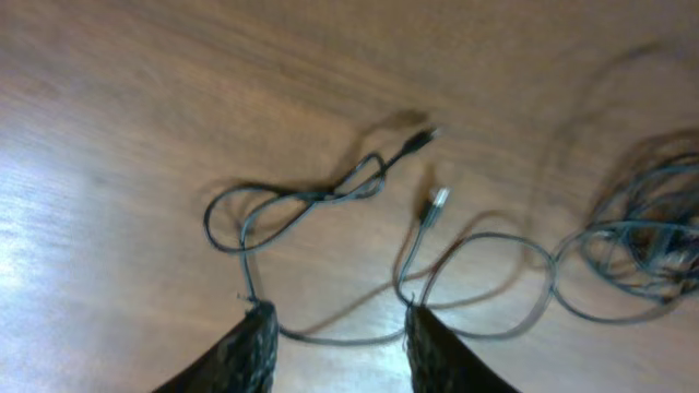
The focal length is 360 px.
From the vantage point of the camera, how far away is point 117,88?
7.58 inches

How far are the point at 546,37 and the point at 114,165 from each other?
0.269 meters

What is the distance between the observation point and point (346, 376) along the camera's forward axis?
279 mm

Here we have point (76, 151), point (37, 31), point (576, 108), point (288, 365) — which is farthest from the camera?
point (288, 365)

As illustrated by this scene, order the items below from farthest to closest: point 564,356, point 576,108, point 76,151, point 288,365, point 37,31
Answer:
point 564,356 → point 288,365 → point 576,108 → point 76,151 → point 37,31

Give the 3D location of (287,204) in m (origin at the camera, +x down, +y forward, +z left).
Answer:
(0.005, 0.227, 0.040)

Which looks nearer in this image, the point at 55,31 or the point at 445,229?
the point at 55,31

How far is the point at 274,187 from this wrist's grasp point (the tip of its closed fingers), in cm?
14.1

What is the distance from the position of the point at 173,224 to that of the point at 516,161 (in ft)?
0.745

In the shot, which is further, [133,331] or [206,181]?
[133,331]

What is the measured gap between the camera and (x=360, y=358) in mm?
275

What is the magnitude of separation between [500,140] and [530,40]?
0.061 meters

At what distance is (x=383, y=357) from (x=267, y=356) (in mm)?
223

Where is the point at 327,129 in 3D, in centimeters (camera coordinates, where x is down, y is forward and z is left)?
(-4.1, 21.5, 1.4)

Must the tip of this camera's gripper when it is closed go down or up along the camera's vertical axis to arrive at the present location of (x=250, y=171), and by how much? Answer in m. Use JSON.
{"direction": "up", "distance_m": 0.049}

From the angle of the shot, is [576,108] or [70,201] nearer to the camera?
[70,201]

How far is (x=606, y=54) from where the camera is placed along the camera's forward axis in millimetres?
223

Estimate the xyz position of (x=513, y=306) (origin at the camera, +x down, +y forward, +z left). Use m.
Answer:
(0.086, 0.278, -0.129)

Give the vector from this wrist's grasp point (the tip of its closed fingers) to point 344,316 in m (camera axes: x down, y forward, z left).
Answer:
(0.053, 0.165, 0.003)

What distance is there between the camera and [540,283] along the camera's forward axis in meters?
0.274

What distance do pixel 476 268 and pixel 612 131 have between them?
0.132 meters

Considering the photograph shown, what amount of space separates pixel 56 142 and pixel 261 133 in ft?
0.372

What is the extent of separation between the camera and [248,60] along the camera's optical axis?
197 mm

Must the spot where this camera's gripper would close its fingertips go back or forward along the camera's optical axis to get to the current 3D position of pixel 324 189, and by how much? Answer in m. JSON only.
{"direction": "forward", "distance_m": 0.132}

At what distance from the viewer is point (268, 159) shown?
216 millimetres

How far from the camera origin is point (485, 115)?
22.5 cm

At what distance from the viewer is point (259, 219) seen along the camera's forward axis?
0.228m
